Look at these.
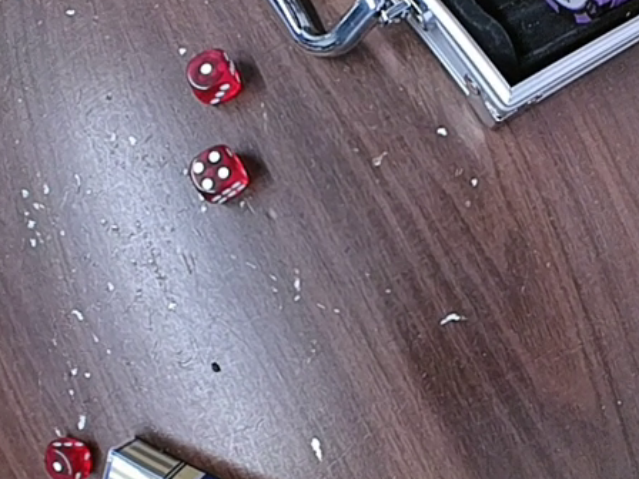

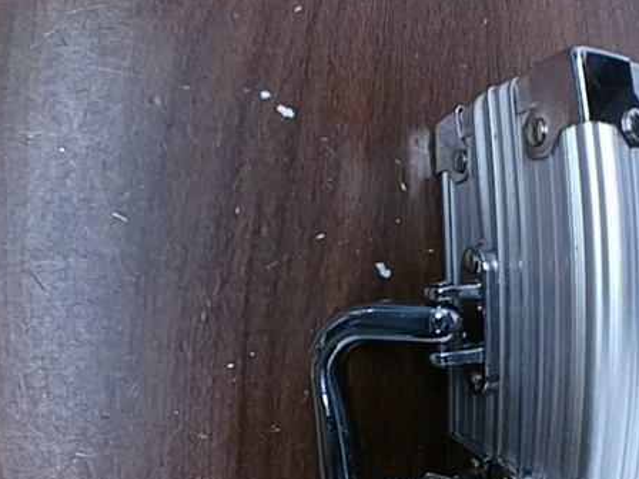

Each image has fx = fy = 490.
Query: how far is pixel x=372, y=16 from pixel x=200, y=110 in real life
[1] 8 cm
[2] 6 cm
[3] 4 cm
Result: [2]
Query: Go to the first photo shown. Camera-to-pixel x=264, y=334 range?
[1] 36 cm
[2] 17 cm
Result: [2]
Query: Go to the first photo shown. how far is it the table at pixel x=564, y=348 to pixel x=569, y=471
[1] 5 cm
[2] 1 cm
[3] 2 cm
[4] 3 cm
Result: [1]
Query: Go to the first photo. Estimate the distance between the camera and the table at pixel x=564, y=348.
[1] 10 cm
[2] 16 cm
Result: [2]
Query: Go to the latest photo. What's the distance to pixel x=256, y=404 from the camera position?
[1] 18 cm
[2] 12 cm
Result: [2]
